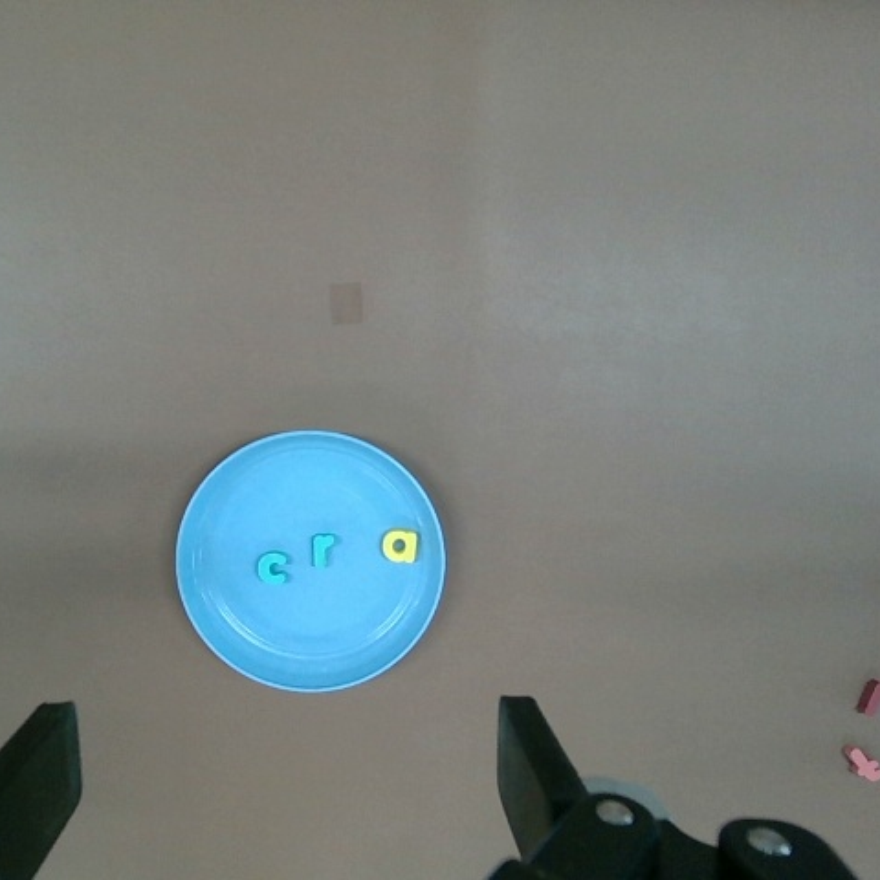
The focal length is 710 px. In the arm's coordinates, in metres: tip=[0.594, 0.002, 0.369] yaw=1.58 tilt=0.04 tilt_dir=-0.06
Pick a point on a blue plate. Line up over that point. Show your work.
Blue plate: at (308, 539)
Going straight down, the gripper lands at: (325, 469)
Offset right in the image ≈ -0.015 m
Offset up in the image ≈ -0.055 m
Image right, in the arm's axes = (cos(yaw), sin(yaw)) = (cos(1.58), sin(1.58)) = (-0.009, 1.000)
Image up, in the arm's axes = (-sin(yaw), cos(yaw)) = (-1.000, -0.009)
Move = offset right · image right + offset up · image up = -0.015 · (-0.009, 1.000) + (-0.055) · (-1.000, -0.009) = (0.055, -0.015) m
New position = tip + move = (0.594, 0.002) + (0.055, -0.015) = (0.649, -0.013) m
Distance to move = √(0.055² + (-0.015)²) = 0.057 m
Already lined up (within 0.02 m)? 0.057 ≥ 0.02, so no
